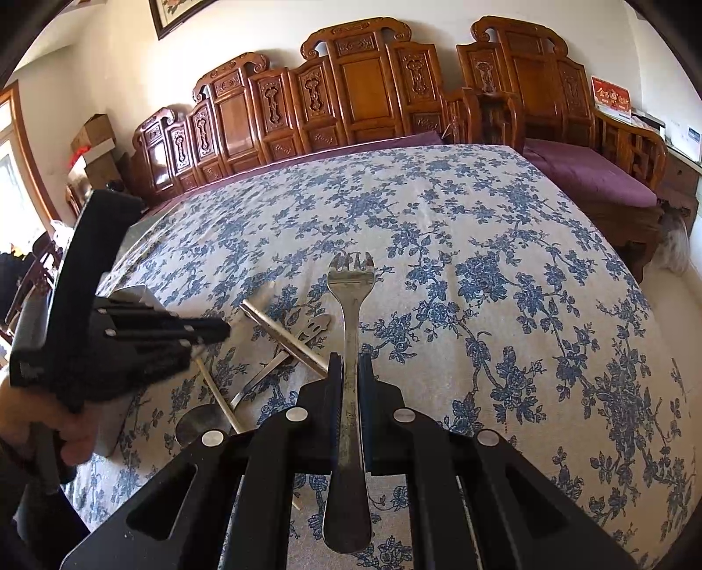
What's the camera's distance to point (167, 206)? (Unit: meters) 1.277
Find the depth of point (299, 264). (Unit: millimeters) 296
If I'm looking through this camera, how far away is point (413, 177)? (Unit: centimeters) 40.9
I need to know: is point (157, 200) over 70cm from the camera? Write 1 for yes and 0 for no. 1
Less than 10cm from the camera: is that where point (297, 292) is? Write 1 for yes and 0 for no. 0
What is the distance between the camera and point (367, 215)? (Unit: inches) 13.4
